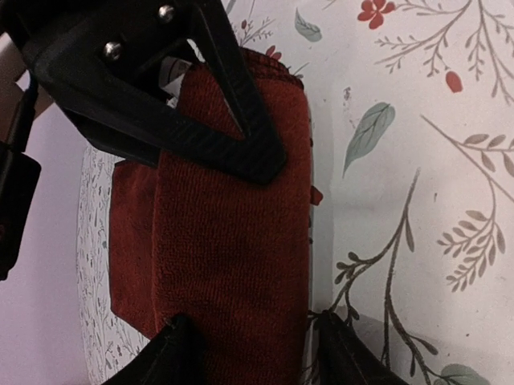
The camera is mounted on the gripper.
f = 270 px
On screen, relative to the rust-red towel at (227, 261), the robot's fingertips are lower.
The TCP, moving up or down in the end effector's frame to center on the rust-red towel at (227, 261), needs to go 1 inch up.
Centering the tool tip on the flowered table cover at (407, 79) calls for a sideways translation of 2 inches to the right.
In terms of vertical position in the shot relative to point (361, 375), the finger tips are further up.
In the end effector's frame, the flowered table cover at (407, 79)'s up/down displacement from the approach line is 3 inches up.
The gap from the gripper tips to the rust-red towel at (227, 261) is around 1 inch.
